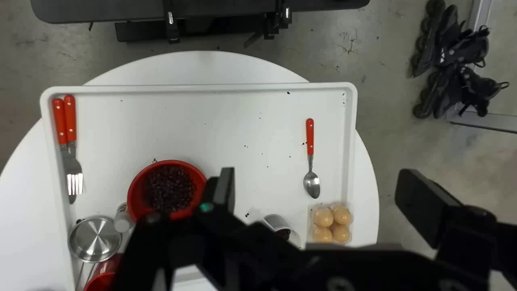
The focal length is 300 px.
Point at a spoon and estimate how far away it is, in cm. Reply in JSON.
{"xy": [311, 180], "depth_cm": 71.7}
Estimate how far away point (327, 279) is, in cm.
7.5
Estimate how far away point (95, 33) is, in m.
1.166
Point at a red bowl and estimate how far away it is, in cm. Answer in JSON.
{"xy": [139, 209], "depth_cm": 61.0}
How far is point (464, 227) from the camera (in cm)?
10.1
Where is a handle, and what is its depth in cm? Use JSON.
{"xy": [69, 98], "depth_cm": 56.0}
